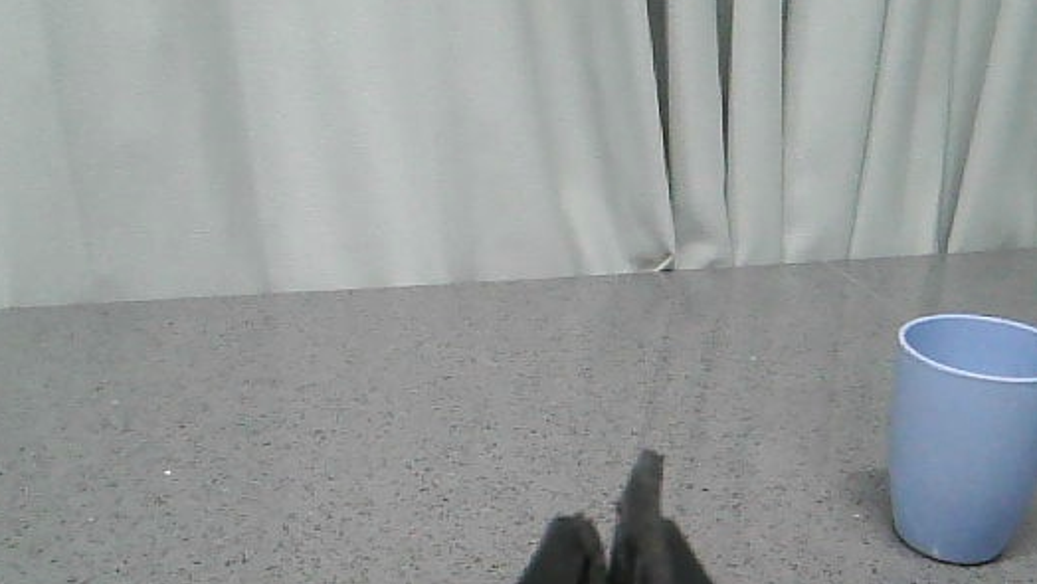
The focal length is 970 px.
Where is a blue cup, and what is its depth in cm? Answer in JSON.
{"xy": [980, 381], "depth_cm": 41.8}
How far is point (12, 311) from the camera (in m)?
0.724
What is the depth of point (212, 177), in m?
0.735
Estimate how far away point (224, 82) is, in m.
0.716
